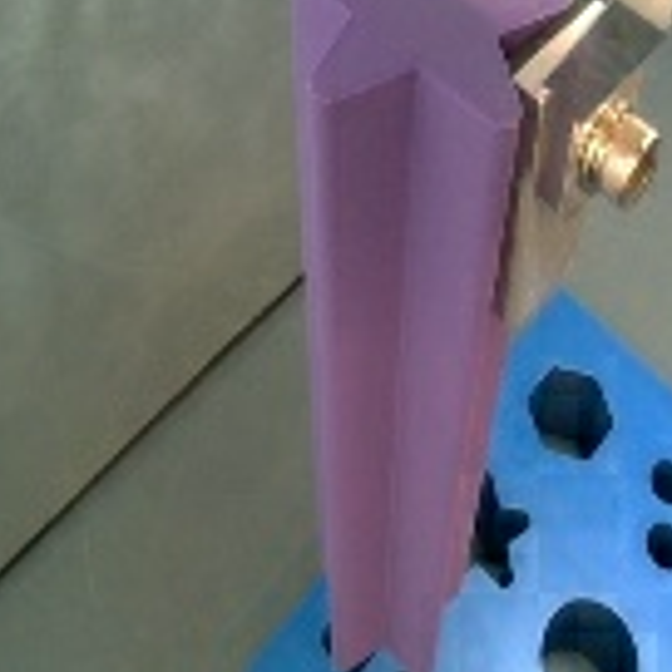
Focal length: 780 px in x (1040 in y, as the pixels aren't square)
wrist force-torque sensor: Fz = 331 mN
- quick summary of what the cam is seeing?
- A star-shaped purple prism is held next to a metal fitting, above a blue board with variously shaped holes on a grey surface.
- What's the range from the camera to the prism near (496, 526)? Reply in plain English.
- The camera is 14.9 in from the prism near (496, 526).
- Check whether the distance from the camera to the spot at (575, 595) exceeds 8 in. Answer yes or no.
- Yes.
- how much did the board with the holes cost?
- can't tell from a photo
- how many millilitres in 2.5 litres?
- 2500 mL
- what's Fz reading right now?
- Fz is reading 331 mN.
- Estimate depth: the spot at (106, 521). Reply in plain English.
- Depth: 17.0 in.
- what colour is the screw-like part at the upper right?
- gold / brassy
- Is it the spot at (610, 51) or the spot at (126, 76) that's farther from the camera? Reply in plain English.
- Looks like the spot at (126, 76).
